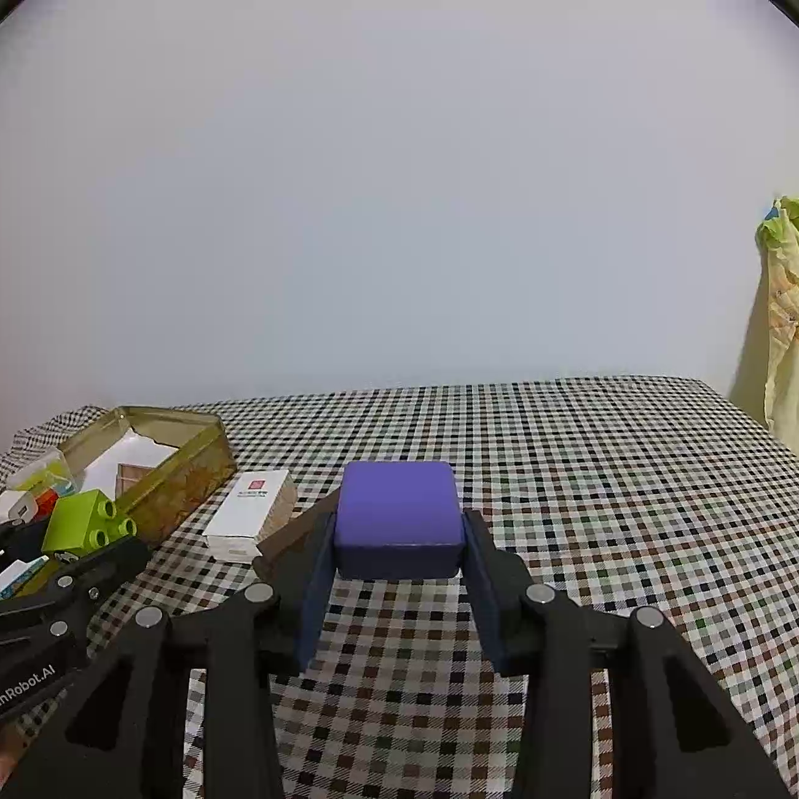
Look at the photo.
Of the pair the purple rounded block and the checked cloth, the one farther out is the checked cloth.
To fit around the purple rounded block, the fingers should spread 3.9 cm.
The direct distance between the checked cloth at pixel x=632, y=492 and the purple rounded block at pixel x=399, y=522 works out to 25.4 cm.
